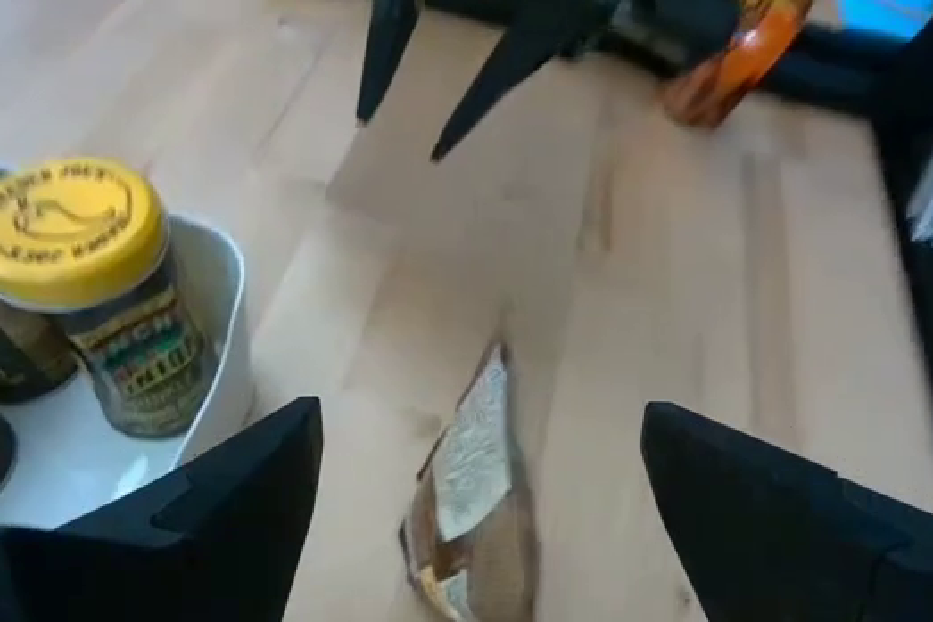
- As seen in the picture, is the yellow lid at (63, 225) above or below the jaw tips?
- Above.
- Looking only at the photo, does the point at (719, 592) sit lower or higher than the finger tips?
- Lower.
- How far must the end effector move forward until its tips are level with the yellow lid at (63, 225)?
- 2.2 in.
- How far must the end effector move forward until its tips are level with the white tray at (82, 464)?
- 3.8 in.
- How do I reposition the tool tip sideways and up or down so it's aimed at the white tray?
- Left: 5.6 in, then down: 2.9 in.
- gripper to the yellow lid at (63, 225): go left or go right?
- Left.
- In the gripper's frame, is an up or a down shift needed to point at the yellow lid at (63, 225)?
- Up.
